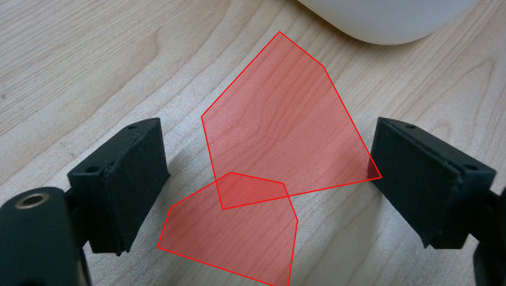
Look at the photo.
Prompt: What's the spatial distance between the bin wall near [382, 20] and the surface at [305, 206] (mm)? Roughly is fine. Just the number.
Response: 85

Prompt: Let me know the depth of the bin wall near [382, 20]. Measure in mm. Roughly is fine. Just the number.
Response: 109

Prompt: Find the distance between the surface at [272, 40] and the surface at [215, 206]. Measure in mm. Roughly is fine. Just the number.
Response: 86

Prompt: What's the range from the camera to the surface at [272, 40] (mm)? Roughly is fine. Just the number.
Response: 130

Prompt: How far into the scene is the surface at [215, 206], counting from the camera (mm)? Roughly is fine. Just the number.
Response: 97

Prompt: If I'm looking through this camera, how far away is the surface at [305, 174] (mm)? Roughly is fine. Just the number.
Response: 103

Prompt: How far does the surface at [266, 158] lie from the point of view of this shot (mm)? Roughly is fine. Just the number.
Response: 105

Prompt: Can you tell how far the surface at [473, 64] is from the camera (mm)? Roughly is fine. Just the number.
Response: 128

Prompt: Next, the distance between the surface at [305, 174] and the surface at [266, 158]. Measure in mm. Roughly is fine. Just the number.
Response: 17

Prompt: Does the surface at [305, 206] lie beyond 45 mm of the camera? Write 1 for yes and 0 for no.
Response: 1

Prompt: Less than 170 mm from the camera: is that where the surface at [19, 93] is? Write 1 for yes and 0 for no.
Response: 1

